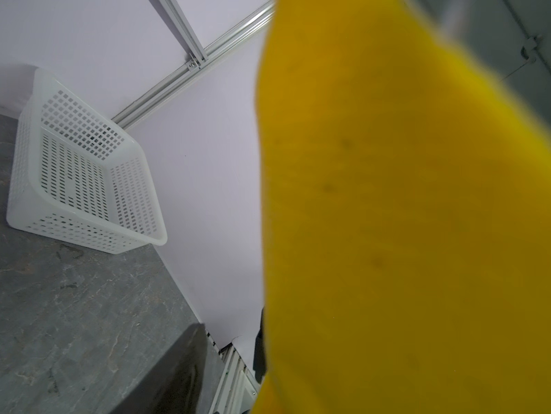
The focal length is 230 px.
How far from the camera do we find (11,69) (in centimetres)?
43.4

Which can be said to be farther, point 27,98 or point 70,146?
point 70,146

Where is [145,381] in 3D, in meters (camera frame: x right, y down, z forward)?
(-0.039, 0.049, 0.070)

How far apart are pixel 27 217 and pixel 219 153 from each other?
461mm

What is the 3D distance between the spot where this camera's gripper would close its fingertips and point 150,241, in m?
0.457

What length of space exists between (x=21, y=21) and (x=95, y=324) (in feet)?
1.635

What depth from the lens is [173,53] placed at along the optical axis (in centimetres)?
63.6

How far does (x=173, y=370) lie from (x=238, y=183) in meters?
0.674

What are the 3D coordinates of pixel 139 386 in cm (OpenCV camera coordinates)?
(-4.0, 4.9, 6.8)

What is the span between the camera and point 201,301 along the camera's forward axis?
73.5 centimetres

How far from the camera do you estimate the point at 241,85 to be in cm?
70.9

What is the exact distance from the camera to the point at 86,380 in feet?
1.116

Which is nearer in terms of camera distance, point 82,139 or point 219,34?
point 82,139

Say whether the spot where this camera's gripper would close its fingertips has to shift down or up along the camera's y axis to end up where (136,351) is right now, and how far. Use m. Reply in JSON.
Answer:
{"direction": "down", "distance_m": 0.201}

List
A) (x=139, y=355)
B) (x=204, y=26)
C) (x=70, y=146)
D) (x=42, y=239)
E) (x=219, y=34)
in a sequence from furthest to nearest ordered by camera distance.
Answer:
(x=219, y=34), (x=204, y=26), (x=70, y=146), (x=139, y=355), (x=42, y=239)

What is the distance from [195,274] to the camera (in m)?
0.741

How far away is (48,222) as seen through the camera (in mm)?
363

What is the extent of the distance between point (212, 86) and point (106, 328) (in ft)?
2.068

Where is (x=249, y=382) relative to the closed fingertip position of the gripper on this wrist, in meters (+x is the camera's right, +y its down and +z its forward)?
(-0.077, 0.443, 0.611)

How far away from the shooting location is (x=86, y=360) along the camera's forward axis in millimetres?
354

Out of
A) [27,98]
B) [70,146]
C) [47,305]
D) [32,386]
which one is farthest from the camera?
[70,146]

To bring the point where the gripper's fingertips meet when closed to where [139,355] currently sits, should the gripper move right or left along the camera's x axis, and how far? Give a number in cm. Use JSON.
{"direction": "left", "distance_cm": 25.3}

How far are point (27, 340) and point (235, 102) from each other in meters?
0.651

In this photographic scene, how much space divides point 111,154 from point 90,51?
0.753ft

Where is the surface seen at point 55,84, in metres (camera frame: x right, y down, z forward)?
(-0.464, -0.242, 0.485)

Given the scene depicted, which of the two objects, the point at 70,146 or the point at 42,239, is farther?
the point at 70,146

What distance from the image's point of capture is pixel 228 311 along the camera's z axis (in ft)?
2.464
